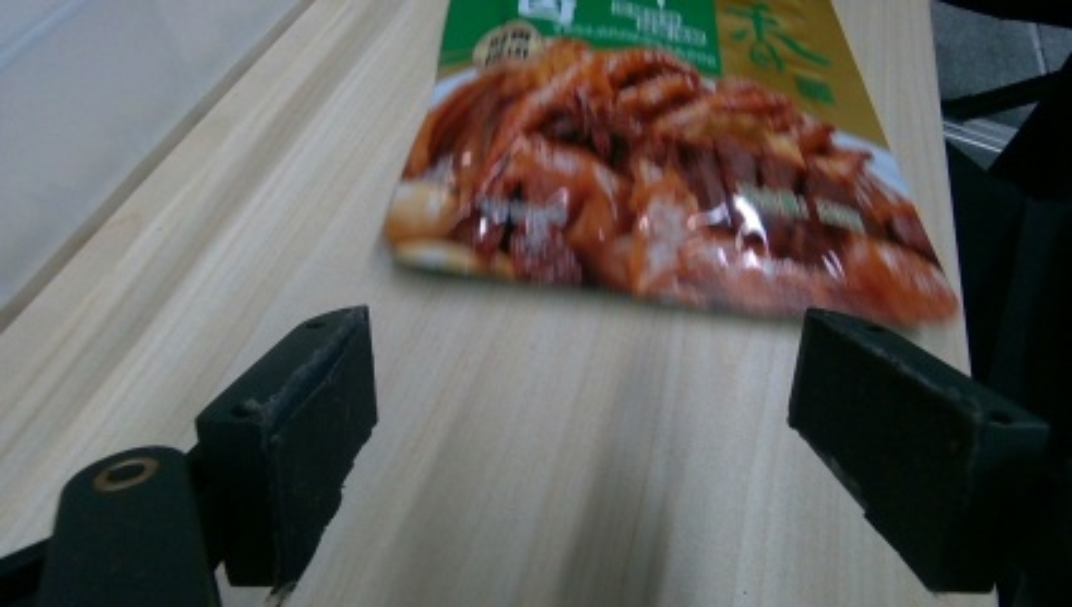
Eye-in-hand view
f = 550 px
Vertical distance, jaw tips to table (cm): 3
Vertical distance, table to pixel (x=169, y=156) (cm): 0
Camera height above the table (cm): 13
